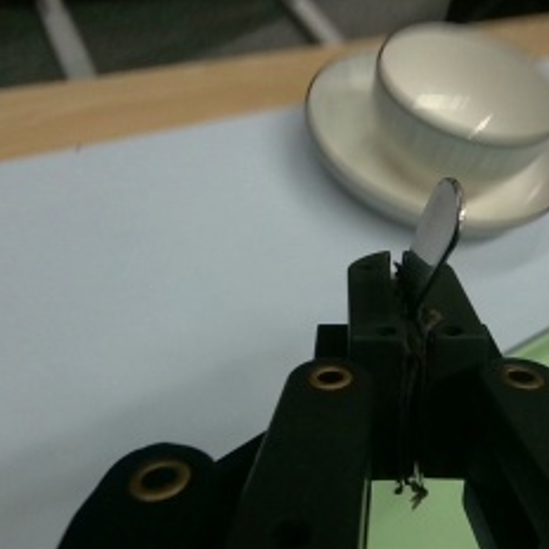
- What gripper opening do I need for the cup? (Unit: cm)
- 11.1 cm.
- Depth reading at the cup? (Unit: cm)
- 34.2 cm.
